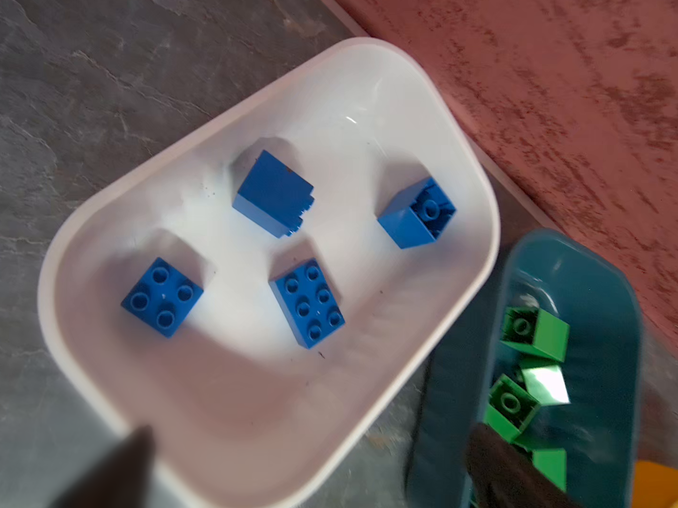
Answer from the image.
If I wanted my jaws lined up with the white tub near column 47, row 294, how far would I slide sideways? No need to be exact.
I'd say 4 in to the left.
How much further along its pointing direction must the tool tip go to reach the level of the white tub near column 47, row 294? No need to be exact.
Still 2 in.
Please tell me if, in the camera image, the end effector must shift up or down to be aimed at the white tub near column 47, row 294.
Needs to go up.
